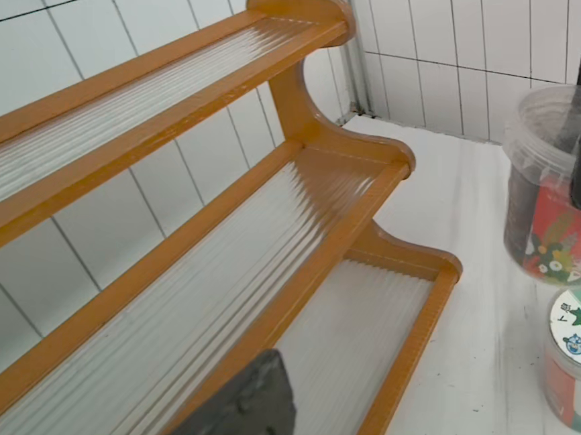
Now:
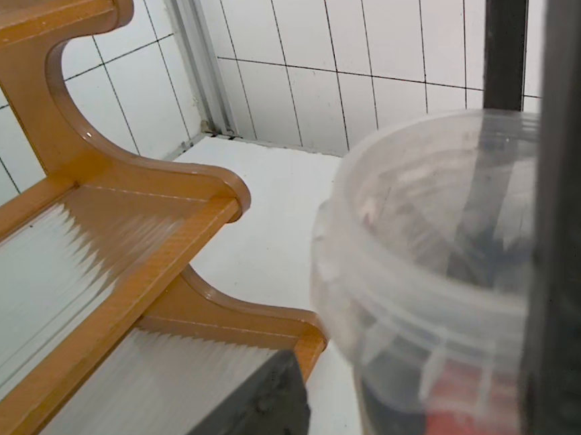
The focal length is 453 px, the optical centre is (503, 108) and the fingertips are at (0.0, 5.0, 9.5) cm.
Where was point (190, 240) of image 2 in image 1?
[381, 191]
